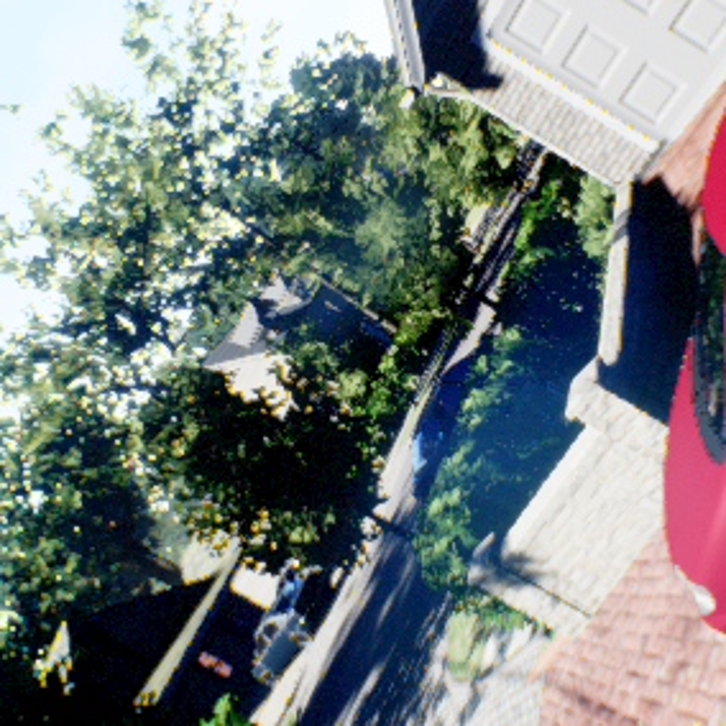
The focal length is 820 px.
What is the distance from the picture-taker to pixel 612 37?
1041 cm

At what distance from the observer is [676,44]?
1021cm

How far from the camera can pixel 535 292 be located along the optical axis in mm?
15112

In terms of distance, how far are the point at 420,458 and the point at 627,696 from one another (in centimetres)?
1041

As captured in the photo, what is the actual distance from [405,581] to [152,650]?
2019cm

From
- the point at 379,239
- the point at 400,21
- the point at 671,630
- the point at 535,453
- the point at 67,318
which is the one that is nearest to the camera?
the point at 671,630

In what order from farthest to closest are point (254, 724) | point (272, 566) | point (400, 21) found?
point (254, 724) > point (272, 566) > point (400, 21)

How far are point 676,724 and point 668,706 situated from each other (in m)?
0.23

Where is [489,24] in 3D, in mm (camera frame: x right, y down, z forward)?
(1749, -4626, 10756)

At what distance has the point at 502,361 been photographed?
12.5 m

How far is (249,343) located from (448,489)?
50.7m

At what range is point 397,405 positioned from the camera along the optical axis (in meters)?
36.2

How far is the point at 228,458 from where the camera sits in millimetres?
13176

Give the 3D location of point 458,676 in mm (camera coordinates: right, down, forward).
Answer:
(1409, 4377, 11734)

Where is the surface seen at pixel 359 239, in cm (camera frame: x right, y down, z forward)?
(-1, -286, 1845)

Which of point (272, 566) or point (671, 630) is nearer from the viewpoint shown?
point (671, 630)

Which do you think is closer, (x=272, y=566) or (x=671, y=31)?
(x=671, y=31)

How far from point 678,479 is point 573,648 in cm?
467

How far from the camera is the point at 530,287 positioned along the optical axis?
16.2 metres

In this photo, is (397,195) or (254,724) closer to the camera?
(397,195)

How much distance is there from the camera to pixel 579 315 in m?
14.8

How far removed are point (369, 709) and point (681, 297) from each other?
10.5 meters

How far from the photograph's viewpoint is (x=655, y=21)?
33.3 ft
